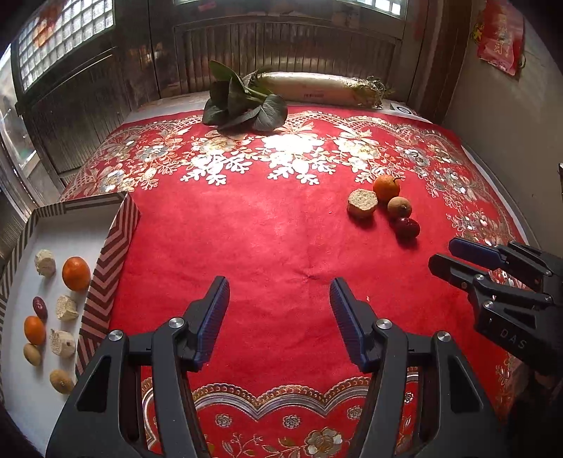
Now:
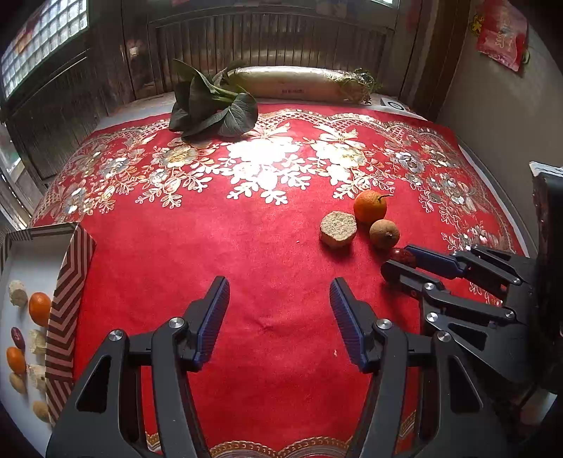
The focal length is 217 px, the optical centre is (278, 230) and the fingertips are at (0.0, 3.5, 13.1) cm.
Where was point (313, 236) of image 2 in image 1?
[342, 208]
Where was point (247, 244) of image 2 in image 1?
[289, 213]
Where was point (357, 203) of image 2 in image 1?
[376, 183]
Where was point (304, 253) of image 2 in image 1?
[336, 220]
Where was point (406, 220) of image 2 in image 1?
[415, 201]
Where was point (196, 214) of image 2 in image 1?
[241, 190]
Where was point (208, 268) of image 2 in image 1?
[256, 232]
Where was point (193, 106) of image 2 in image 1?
[231, 103]
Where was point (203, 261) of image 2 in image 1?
[251, 225]
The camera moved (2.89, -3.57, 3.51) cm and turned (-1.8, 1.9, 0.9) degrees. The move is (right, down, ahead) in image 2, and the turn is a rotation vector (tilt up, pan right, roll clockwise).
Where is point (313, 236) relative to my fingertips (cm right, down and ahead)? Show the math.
Same point in image 1: (342, 208)
Lens distortion: small
Without the rotation = (342, 208) rotated by (1.8, -1.9, -0.9) degrees = (334, 200)
Disparity in y = 200 - 236 = -36 px
Pixels from centre = 200 - 230 = -30 px
Depth = (focal length * move down - pixels from centre * move ahead) / disparity = (217 * (-3.57) - (-30) * 3.51) / (-36) = (-774.69 - (-105.3)) / (-36) = -669.39 / (-36) = 18.6 cm
Right of the camera = (x - centre x) * depth / focal length = (313 - 278) * 18.6 / 217 = 3.0 cm
Down from the camera = (y - centre y) * depth / focal length = (236 - 230) * 18.6 / 217 = 0.5 cm
Offset = (right, down, depth) - fingertips = (3.0, 0.5, 18.6) - (0.0, 3.5, 13.1) = (3.0, -3.0, 5.5) cm
Between the fingers? no
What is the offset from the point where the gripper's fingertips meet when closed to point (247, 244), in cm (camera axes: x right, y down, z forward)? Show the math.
Same point in image 1: (289, 213)
Lens distortion: small
Without the rotation = (289, 213) rotated by (1.8, -1.9, -0.9) degrees = (281, 206)
Disparity in y = 206 - 244 = -38 px
Pixels from centre = 206 - 230 = -24 px
Depth = (focal length * move down - pixels from centre * move ahead) / disparity = (217 * (-3.57) - (-24) * 3.51) / (-38) = (-774.69 - (-84.24)) / (-38) = -690.45 / (-38) = 18.2 cm
Right of the camera = (x - centre x) * depth / focal length = (247 - 278) * 18.2 / 217 = -2.6 cm
Down from the camera = (y - centre y) * depth / focal length = (244 - 230) * 18.2 / 217 = 1.2 cm
Offset = (right, down, depth) - fingertips = (-2.6, 1.2, 18.2) - (0.0, 3.5, 13.1) = (-2.6, -2.3, 5.1) cm
Between the fingers? no
